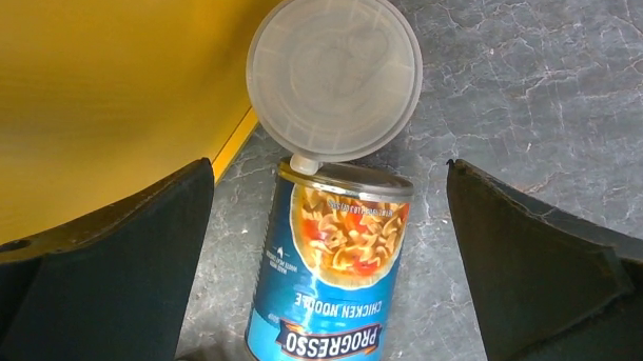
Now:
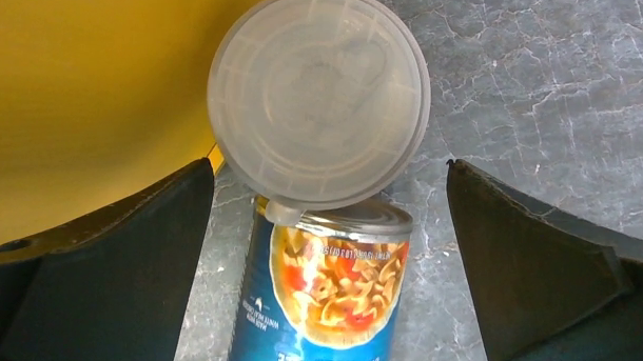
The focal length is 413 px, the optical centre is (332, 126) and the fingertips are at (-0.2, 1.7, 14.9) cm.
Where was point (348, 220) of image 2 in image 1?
[357, 184]
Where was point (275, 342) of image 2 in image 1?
[294, 283]
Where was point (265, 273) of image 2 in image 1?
[285, 226]
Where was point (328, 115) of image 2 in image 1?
[341, 87]
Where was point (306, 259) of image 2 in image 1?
[320, 214]
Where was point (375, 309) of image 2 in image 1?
[379, 259]
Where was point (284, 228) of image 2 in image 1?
[302, 188]
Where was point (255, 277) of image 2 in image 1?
[277, 230]
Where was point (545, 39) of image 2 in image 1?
[538, 30]
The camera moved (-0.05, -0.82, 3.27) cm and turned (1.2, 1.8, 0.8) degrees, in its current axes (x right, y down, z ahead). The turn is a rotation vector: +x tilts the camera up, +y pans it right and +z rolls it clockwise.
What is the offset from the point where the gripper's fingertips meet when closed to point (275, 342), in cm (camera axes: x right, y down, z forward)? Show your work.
Same point in image 1: (294, 283)
Lens distortion: small
With the camera's turn undone = (294, 283) rotated by (-1.2, -1.8, -0.8) degrees = (283, 294)
Parallax in y = 294 - 342 = -48 px
Pixels from centre = 294 - 126 = 168 px
Depth = (focal length * move down - pixels from centre * move ahead) / parallax = (413 * (-0.82) - 168 * 3.27) / (-48) = (-338.66 - 549.36) / (-48) = -888.02 / (-48) = 18.5 cm
Right of the camera = (x - centre x) * depth / focal length = (275 - 332) * 18.5 / 413 = -2.6 cm
Down from the camera = (y - centre y) * depth / focal length = (342 - 126) * 18.5 / 413 = 9.7 cm
From the fingertips = (right, down, depth) - fingertips = (-2.6, 9.7, 18.5) - (-0.2, 1.7, 14.9) = (-2.4, 8.0, 3.6) cm
Would the fingertips close on that exact spot? no
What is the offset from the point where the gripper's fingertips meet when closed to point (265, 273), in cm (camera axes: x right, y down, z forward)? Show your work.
Same point in image 1: (285, 226)
Lens distortion: small
With the camera's turn undone = (285, 226) rotated by (-1.2, -1.8, -0.8) degrees = (273, 236)
Parallax in y = 236 - 273 = -37 px
Pixels from centre = 236 - 126 = 110 px
Depth = (focal length * move down - pixels from centre * move ahead) / parallax = (413 * (-0.82) - 110 * 3.27) / (-37) = (-338.66 - 359.7) / (-37) = -698.36 / (-37) = 18.9 cm
Right of the camera = (x - centre x) * depth / focal length = (265 - 332) * 18.9 / 413 = -3.1 cm
Down from the camera = (y - centre y) * depth / focal length = (273 - 126) * 18.9 / 413 = 6.7 cm
From the fingertips = (right, down, depth) - fingertips = (-3.1, 6.7, 18.9) - (-0.2, 1.7, 14.9) = (-2.9, 5.0, 4.0) cm
Would the fingertips close on that exact spot? no
